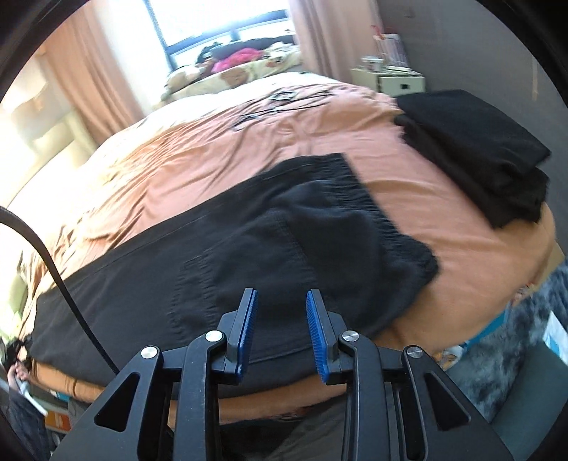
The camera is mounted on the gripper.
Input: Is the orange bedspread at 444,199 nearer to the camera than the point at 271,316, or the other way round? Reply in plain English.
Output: Going with the point at 271,316.
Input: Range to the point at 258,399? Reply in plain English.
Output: It's about 170 mm away.
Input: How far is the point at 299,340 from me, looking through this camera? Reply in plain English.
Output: I'd say 176 mm.
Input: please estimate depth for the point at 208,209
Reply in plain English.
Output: It's about 319 mm away.
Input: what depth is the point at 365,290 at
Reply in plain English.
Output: Looks like 184 mm.
